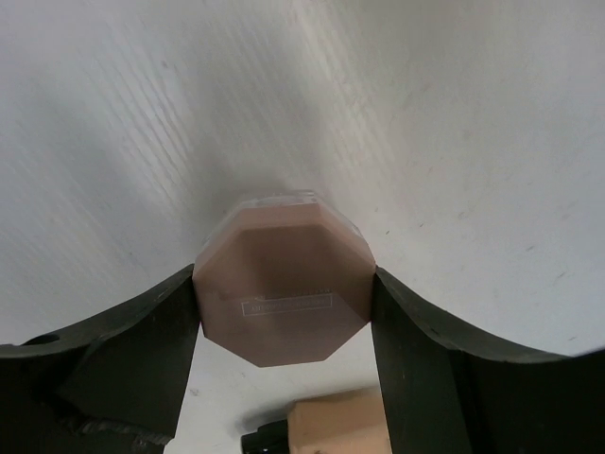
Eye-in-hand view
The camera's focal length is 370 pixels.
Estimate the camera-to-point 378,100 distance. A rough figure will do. 16cm, roughly.
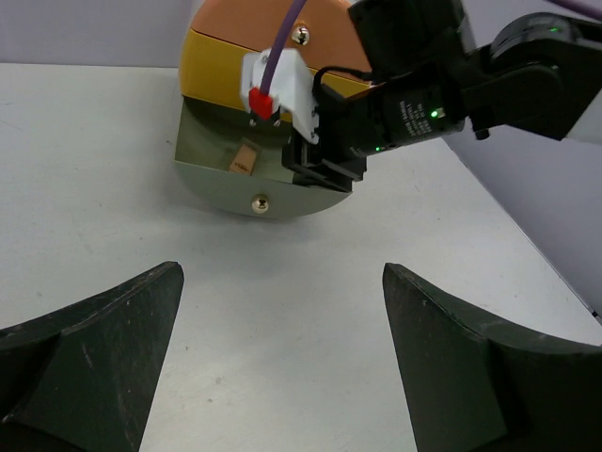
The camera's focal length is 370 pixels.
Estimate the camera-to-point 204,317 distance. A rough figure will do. 40cm, roughly.
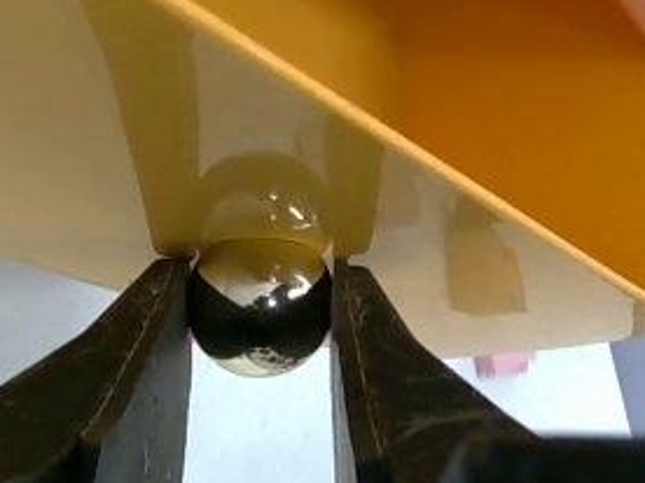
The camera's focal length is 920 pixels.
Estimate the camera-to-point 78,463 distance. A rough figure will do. 8cm, roughly.
